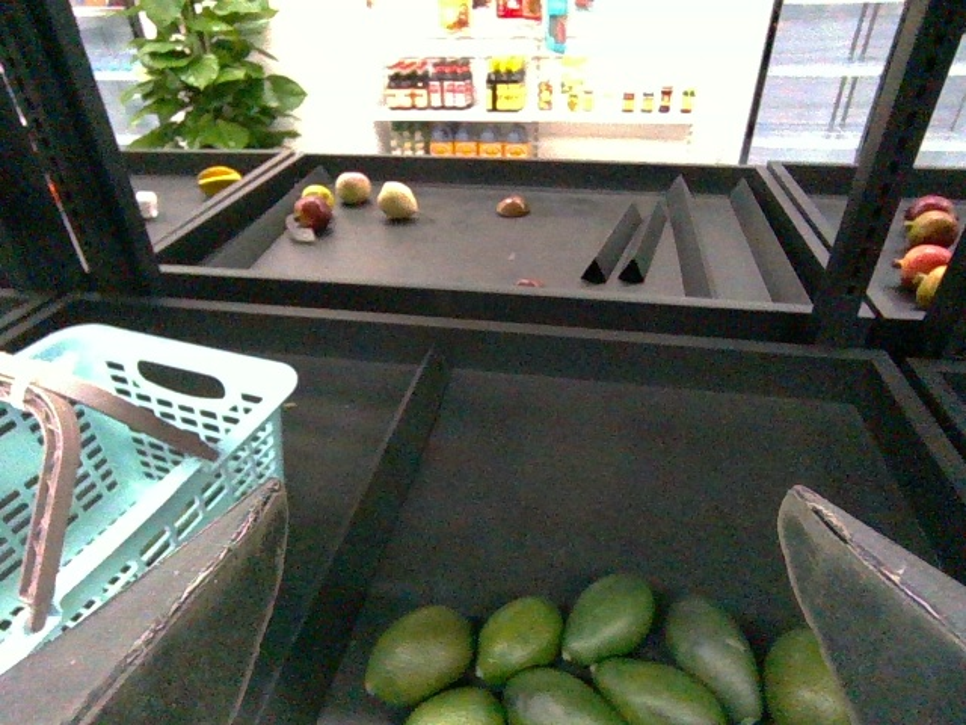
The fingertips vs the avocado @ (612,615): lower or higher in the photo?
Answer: Higher.
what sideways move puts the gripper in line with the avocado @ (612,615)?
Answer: Right by 9.3 cm.
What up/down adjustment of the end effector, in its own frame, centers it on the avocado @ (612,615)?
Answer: Down by 33.7 cm.
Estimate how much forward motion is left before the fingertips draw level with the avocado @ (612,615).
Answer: ~23.8 cm.
